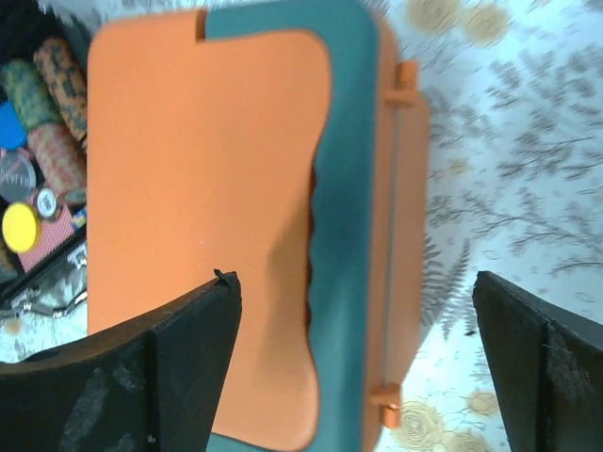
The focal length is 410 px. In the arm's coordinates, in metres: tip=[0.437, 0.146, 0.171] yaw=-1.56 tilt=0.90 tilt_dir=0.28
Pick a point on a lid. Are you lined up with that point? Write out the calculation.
Lid: pixel (21, 221)
Spot straight below the gripper: (371, 274)
Gap right in the image ~ -0.406 m
Gap up in the image ~ 0.025 m
Image right, in the arm's axes = (cos(yaw), sin(yaw)) = (cos(-1.56), sin(-1.56)) = (0.011, -1.000)
Image up, in the arm's axes = (-sin(yaw), cos(yaw)) = (1.000, 0.011)
Move = gap right * image right + gap up * image up = -0.406 * (0.011, -1.000) + 0.025 * (1.000, 0.011) = (0.021, 0.406) m
New position = tip + move = (0.437, 0.146) + (0.021, 0.406) = (0.458, 0.552) m
Length of the move = sqrt(0.021**2 + 0.406**2) = 0.407 m
Lined up (within 0.02 m)? 0.407 >= 0.02, so no
